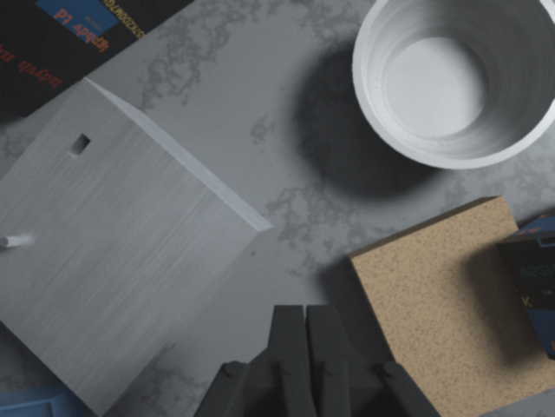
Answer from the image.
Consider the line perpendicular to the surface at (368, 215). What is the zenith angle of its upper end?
0°

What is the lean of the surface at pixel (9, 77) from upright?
0°

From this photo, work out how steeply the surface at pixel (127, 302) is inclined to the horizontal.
0°

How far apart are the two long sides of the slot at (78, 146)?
0.2 inches

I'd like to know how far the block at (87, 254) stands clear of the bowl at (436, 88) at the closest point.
2.9 inches

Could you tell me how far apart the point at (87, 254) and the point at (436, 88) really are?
8.1 inches

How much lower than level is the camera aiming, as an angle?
85°

